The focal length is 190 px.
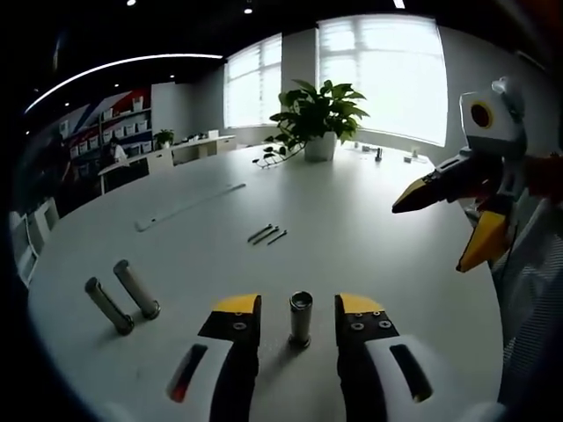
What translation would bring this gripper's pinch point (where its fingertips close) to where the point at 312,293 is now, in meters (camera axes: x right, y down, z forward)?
(0.016, 0.024, 0.066)

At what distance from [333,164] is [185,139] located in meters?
3.719

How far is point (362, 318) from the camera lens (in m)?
0.078

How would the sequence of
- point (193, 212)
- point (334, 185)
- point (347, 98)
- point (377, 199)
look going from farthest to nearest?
point (347, 98)
point (334, 185)
point (377, 199)
point (193, 212)

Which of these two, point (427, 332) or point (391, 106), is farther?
point (391, 106)

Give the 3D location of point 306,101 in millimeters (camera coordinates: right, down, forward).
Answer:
(54, -476, 685)

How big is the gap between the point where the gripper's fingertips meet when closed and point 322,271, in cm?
10.1

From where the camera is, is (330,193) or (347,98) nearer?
(330,193)

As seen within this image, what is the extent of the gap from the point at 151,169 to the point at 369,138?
3.100 metres

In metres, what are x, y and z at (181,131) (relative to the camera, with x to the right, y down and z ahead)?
(-3.258, -2.406, 4.321)

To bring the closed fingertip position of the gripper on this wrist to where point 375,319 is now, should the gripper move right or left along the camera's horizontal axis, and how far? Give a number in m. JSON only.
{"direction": "right", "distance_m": 0.037}

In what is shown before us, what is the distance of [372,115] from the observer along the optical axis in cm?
205.6

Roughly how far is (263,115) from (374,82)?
215.4 centimetres

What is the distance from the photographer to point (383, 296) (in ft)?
0.557

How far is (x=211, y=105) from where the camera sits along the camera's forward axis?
3972mm

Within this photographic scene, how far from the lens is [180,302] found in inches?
6.14

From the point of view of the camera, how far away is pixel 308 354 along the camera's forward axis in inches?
4.73

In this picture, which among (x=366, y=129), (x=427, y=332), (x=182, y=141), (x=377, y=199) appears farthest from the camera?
(x=182, y=141)

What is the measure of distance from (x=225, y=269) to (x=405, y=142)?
245.5 cm

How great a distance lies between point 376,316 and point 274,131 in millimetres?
3506

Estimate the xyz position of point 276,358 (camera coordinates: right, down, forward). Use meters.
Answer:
(-0.014, 0.116, 0.117)

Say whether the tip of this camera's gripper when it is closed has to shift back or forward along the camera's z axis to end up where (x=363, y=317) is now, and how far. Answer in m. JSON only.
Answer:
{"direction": "back", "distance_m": 0.036}

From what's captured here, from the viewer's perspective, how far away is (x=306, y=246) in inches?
9.98

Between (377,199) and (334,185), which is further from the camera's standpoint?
(334,185)

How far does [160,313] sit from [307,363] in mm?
154

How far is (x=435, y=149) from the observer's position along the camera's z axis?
1.697 meters

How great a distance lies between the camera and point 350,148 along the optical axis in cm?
124.1
